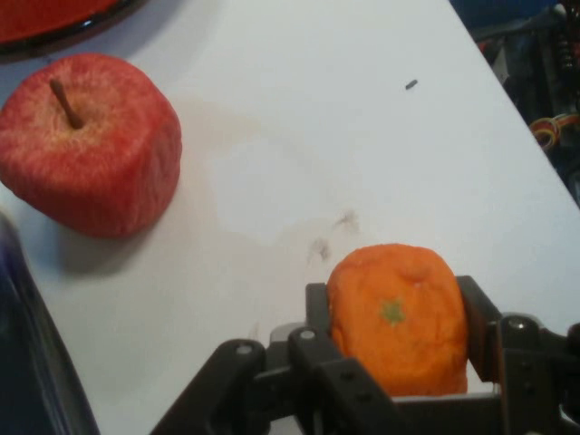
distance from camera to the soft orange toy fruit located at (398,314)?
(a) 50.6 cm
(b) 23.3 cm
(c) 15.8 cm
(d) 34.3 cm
c
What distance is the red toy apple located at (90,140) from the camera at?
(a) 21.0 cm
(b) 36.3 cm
a
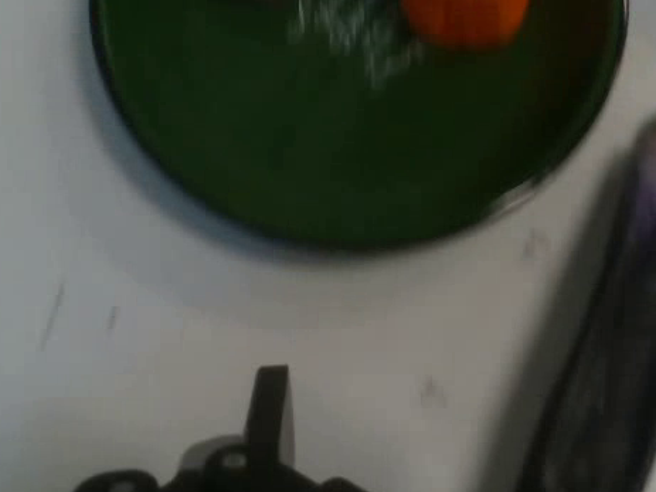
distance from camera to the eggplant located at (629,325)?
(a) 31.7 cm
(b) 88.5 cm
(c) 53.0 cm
a
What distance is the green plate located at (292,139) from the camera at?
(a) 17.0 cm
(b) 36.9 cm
b
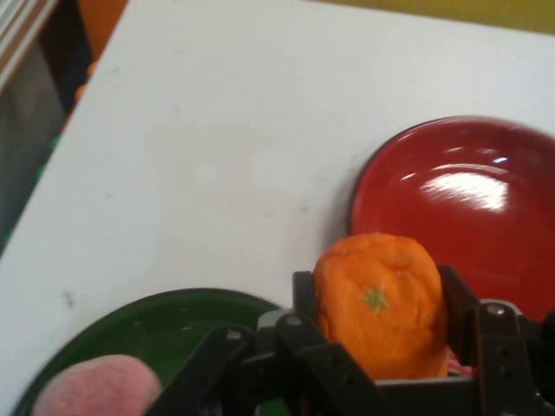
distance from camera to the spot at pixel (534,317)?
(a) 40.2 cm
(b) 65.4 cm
a
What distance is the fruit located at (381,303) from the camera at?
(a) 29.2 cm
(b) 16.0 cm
b
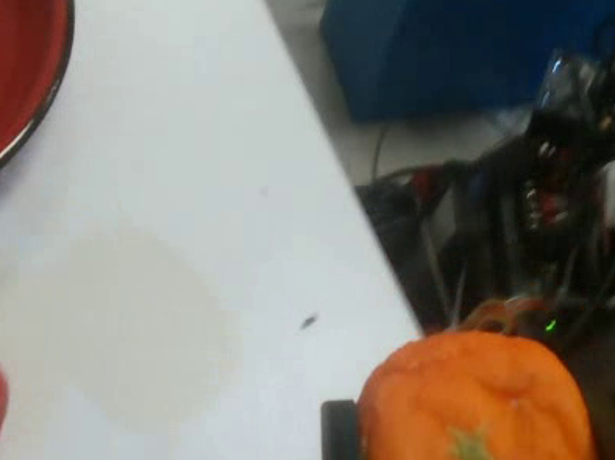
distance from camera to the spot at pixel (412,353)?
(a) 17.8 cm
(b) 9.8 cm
a
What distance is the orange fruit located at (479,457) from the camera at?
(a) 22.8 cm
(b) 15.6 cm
b
